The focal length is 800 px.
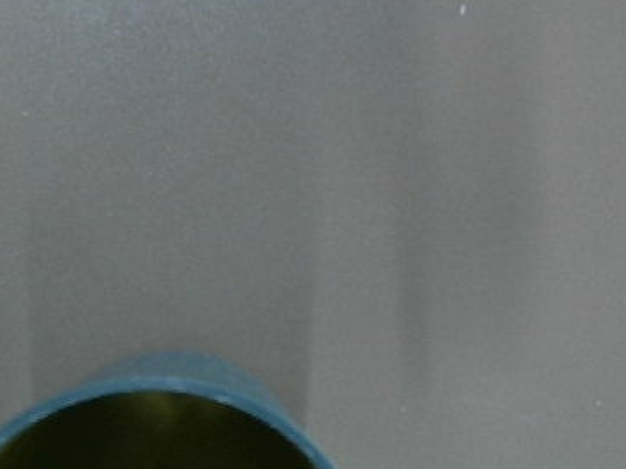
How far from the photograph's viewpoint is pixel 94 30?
0.755 feet

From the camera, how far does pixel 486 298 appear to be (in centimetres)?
24.2

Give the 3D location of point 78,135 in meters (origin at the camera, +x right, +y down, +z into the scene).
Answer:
(-0.067, -0.028, 0.228)

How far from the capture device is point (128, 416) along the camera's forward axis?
22.5 centimetres

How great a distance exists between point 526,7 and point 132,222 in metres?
0.134

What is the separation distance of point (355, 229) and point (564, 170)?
0.067 meters

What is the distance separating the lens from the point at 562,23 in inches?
9.83

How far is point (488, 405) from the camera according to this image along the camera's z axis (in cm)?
24.1

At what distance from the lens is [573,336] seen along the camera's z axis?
0.245m

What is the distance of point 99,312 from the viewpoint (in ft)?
0.742

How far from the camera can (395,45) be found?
242 millimetres

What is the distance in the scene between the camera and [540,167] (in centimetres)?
24.6

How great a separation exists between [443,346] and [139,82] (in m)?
0.118

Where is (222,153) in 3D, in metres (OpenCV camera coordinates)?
(-0.026, -0.024, 0.233)

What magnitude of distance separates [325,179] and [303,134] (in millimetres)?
15

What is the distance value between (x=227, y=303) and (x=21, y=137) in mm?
75

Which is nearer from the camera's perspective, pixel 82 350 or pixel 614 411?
pixel 82 350

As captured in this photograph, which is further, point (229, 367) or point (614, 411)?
point (614, 411)

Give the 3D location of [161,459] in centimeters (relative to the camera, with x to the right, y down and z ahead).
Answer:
(-4.4, 6.5, 22.6)

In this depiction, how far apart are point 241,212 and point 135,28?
6.1 cm
